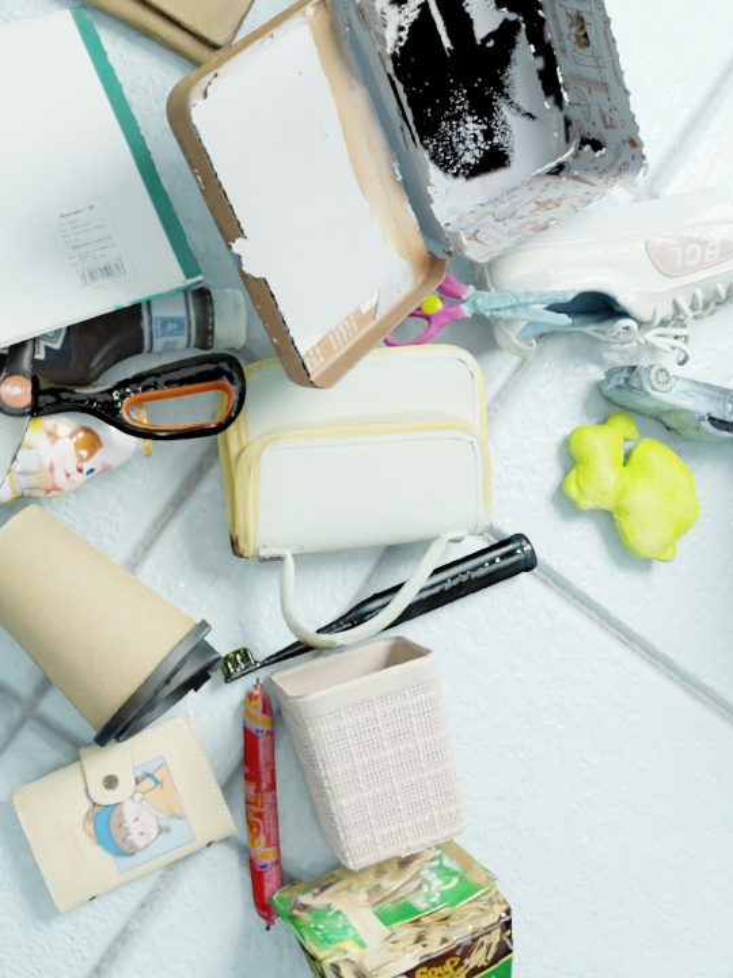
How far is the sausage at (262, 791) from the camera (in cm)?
76.6
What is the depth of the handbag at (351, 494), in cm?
75.7
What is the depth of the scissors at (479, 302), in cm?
76.7
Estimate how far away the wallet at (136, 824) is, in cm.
74.6
